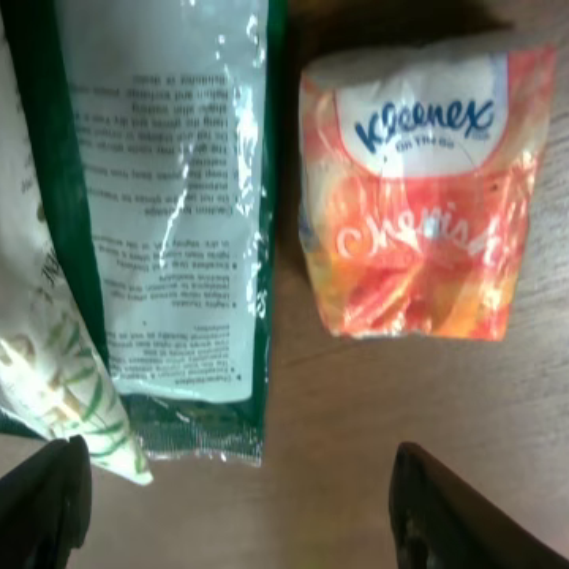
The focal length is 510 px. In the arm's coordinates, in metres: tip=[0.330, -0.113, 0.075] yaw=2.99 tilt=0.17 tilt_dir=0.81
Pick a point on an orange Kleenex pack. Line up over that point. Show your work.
Orange Kleenex pack: at (419, 199)
Where the gripper would land: (251, 266)
Gap right in the picture ≈ 0.042 m
Gap up in the picture ≈ 0.030 m
Picture right, in the arm's axes = (cos(yaw), sin(yaw)) = (cos(2.99), sin(2.99)) = (-0.989, 0.151)
Picture up, in the arm's axes = (-sin(yaw), cos(yaw)) = (-0.151, -0.989)
Move = gap right · picture right + gap up · picture up = 0.042 · (-0.989, 0.151) + 0.030 · (-0.151, -0.989) = (-0.046, -0.023) m
New position = tip + move = (0.330, -0.113) + (-0.046, -0.023) = (0.284, -0.136) m
Length of the move = √((-0.046)² + (-0.023)²) = 0.051 m
Lined up to begin with (within 0.02 m)? 0.051 ≥ 0.02, so no
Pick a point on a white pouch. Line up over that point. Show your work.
White pouch: at (10, 316)
Where the gripper would land: (251, 266)
Gap right in the picture ≈ -0.053 m
Gap up in the picture ≈ 0.009 m (measured in the arm's xy plane; from this camera angle, the point appears below the landing spot)
Picture right, in the arm's axes = (cos(yaw), sin(yaw)) = (cos(2.99), sin(2.99)) = (-0.989, 0.151)
Picture up, in the arm's axes = (-sin(yaw), cos(yaw)) = (-0.151, -0.989)
Move = gap right · picture right + gap up · picture up = -0.053 · (-0.989, 0.151) + 0.009 · (-0.151, -0.989) = (0.051, -0.017) m
New position = tip + move = (0.330, -0.113) + (0.051, -0.017) = (0.381, -0.130) m
Length of the move = √(0.051² + (-0.017)²) = 0.054 m
Lined up to begin with (within 0.02 m)? 0.054 ≥ 0.02, so no
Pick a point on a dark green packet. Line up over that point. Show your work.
Dark green packet: at (184, 206)
Where the gripper would land: (251, 266)
Gap right in the picture ≈ -0.019 m
Gap up in the picture ≈ 0.020 m
Picture right, in the arm's axes = (cos(yaw), sin(yaw)) = (cos(2.99), sin(2.99)) = (-0.989, 0.151)
Picture up, in the arm's axes = (-sin(yaw), cos(yaw)) = (-0.151, -0.989)
Move = gap right · picture right + gap up · picture up = -0.019 · (-0.989, 0.151) + 0.020 · (-0.151, -0.989) = (0.016, -0.023) m
New position = tip + move = (0.330, -0.113) + (0.016, -0.023) = (0.346, -0.136) m
Length of the move = √(0.016² + (-0.023)²) = 0.028 m
Lined up to begin with (within 0.02 m)? 0.028 ≥ 0.02, so no
